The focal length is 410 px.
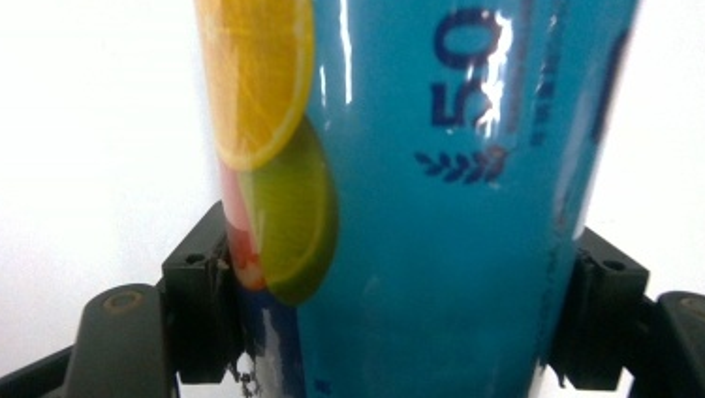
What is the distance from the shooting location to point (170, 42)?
12.9cm

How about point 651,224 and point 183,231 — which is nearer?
point 183,231

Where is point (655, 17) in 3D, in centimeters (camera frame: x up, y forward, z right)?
(7.9, 18.1, 13.1)

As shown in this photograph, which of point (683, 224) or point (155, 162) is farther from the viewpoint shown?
point (683, 224)

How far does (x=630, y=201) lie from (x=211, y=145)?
188 millimetres

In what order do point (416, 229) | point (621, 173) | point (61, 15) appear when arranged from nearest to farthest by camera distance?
point (416, 229)
point (61, 15)
point (621, 173)

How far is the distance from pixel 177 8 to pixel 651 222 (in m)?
0.224

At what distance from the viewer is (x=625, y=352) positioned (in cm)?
7.6

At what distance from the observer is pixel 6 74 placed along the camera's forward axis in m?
0.118

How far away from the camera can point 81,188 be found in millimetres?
128

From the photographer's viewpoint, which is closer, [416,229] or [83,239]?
[416,229]

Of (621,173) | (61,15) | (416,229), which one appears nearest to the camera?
(416,229)

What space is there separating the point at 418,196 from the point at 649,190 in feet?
0.645

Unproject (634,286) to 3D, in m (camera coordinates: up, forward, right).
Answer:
(-0.015, 0.071, 0.049)

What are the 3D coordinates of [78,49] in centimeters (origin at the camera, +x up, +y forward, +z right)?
(4.6, 12.2, -8.4)

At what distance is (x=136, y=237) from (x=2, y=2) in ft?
0.255

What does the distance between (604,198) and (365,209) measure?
0.178 meters

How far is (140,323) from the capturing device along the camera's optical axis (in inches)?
2.26

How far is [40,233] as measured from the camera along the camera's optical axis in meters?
0.126

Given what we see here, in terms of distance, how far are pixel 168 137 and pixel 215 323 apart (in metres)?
0.084

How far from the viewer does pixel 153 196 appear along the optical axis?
0.441ft

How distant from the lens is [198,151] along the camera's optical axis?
136 millimetres

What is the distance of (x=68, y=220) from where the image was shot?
128 mm
